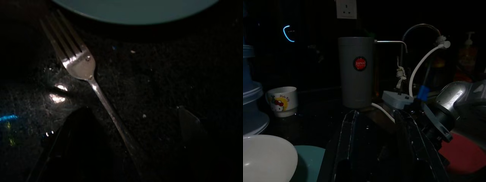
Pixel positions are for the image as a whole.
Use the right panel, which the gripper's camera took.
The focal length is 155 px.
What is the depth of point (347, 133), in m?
0.079
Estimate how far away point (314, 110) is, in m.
0.543
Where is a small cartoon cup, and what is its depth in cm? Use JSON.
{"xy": [281, 101], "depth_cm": 46.8}
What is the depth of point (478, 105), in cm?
23.1
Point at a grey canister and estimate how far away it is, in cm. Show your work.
Position in the image: (355, 76)
Endpoints: (340, 72), (372, 72)
Size in the image = 372 - 340 = 32 px
Real size ≈ 11.3 cm
Depth = focal length × real size / size in the image = 155 × 11.3 / 32 = 54.7 cm
